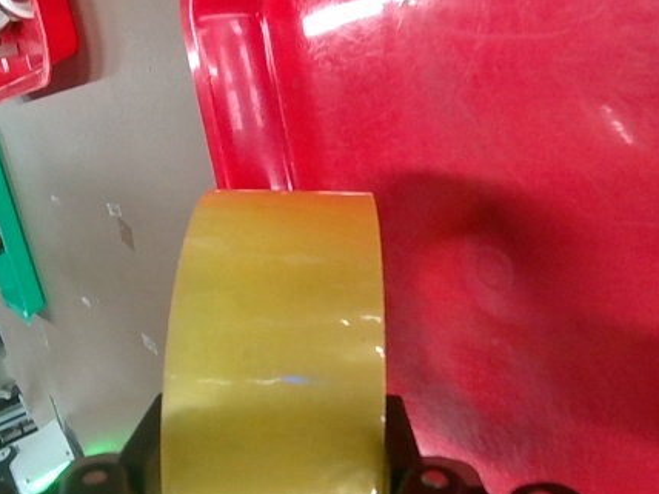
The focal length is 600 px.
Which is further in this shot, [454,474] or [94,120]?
[94,120]

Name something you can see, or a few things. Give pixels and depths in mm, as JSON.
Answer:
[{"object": "tape", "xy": [274, 363], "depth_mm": 132}, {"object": "tray floor", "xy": [565, 70], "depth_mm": 158}]

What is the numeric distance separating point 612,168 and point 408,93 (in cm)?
7.4

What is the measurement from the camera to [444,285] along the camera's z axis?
22.2cm

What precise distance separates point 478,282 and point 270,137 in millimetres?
118

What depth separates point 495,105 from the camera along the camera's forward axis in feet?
0.587

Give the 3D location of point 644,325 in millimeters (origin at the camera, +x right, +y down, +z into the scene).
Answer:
(86, 21, 165)

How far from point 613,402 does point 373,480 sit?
92 mm

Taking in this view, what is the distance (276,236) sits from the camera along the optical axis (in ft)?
0.487

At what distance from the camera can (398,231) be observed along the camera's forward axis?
232 millimetres

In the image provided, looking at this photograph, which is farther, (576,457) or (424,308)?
(424,308)

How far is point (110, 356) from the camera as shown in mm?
699

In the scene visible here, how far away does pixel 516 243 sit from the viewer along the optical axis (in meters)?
0.190

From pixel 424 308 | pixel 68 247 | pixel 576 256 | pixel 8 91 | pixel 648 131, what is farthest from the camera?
pixel 68 247

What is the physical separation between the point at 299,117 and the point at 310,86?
0.68 inches

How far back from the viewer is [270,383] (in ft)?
0.428

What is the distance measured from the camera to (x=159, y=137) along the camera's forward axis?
1.291 ft

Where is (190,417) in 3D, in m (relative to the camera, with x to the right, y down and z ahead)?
(-0.030, 0.037, 0.131)
